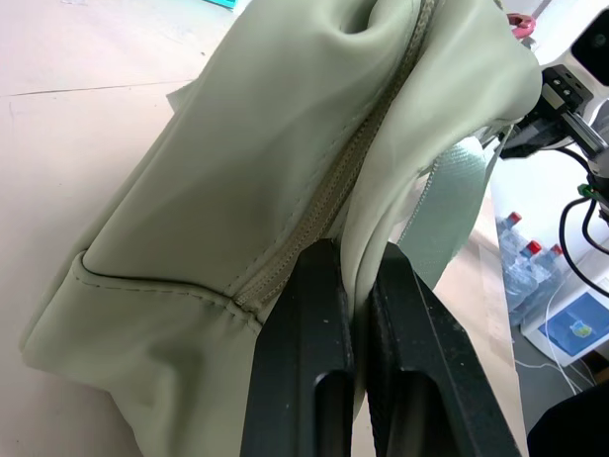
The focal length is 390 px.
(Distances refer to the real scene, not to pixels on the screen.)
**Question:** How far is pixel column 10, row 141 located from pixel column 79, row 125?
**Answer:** 4.7 cm

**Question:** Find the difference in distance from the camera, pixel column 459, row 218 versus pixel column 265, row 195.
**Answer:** 3.0 cm

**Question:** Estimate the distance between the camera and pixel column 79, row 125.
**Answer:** 25.2 cm

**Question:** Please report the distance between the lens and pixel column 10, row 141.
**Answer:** 21.2 cm

